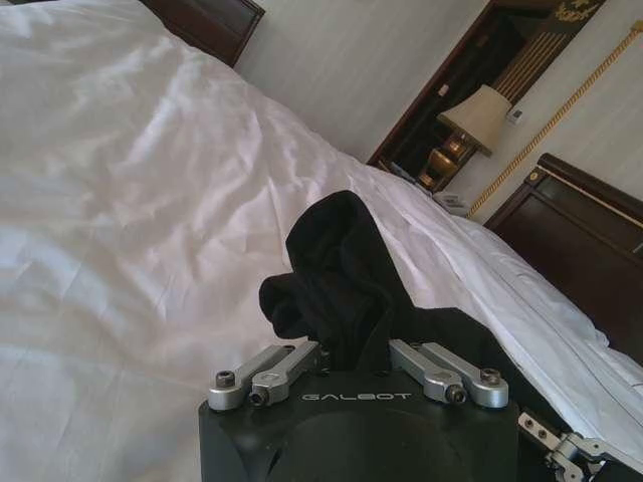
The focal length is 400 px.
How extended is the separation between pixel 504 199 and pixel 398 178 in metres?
1.024

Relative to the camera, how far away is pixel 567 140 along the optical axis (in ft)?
7.191

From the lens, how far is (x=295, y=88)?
3.409 meters

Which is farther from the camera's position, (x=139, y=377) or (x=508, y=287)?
(x=508, y=287)

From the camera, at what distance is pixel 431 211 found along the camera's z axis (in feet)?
4.684

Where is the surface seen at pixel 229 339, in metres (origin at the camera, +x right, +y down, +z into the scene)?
(-0.082, 0.081, 0.348)

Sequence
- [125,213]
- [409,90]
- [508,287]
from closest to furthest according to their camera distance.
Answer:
[125,213], [508,287], [409,90]

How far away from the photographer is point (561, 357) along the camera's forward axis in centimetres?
85.4

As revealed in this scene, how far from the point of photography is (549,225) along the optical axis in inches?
81.60

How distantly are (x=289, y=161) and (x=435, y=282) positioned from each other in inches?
17.33

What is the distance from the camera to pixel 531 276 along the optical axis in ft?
5.553

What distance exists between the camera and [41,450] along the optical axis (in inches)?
7.85

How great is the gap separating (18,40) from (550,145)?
2471 mm

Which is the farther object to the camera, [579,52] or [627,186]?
[579,52]

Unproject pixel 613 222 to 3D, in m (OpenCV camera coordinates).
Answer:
(1.344, -0.115, 1.824)

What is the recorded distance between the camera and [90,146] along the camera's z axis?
1.484 ft

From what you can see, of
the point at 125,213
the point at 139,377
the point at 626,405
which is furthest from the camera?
the point at 626,405

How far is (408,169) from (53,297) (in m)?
3.786

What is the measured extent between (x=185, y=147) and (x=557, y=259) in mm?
1957

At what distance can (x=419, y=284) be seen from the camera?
2.703ft

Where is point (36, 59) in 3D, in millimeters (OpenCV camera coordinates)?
(-361, -236, 497)

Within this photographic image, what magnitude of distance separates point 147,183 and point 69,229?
0.523 feet

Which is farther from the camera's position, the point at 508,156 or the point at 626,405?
the point at 508,156
